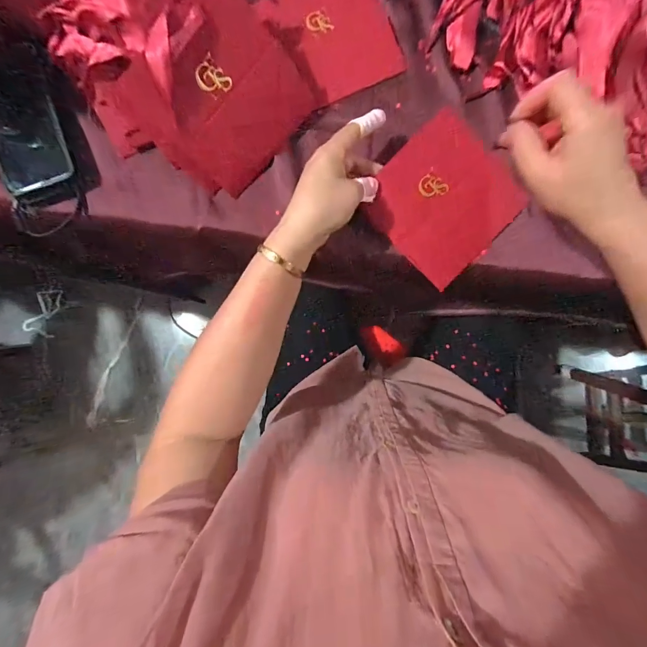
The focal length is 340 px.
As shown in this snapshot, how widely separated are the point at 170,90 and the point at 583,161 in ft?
1.174

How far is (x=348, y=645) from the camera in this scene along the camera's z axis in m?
0.167

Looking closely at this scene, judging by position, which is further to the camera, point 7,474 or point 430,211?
point 7,474

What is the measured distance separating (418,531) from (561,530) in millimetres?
91

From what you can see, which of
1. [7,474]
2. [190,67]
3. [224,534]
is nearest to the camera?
[224,534]

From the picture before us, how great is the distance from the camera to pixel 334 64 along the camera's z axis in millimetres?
394

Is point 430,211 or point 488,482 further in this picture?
point 430,211

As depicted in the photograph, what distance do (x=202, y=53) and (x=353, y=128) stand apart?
155mm

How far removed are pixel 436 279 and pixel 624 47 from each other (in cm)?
26.7

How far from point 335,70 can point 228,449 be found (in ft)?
1.403

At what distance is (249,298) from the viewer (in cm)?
30.6

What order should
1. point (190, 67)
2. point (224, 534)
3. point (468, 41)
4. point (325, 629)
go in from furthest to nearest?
1. point (468, 41)
2. point (190, 67)
3. point (224, 534)
4. point (325, 629)

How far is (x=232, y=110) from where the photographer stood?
0.351 meters

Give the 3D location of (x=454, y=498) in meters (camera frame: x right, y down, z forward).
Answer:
(0.092, 0.123, 0.240)

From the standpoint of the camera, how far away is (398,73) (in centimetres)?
39.5

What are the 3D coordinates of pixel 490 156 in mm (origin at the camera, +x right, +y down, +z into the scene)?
(179, -179, 367)

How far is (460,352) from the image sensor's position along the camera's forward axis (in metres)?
0.561

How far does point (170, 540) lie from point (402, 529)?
0.485 feet

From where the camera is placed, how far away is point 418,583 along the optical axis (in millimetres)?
188

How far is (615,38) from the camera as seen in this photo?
0.311 meters

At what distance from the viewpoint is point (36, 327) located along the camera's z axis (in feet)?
4.006

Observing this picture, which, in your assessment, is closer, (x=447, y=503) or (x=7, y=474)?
(x=447, y=503)

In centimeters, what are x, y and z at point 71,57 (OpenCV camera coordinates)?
(-23.3, -24.7, 31.8)
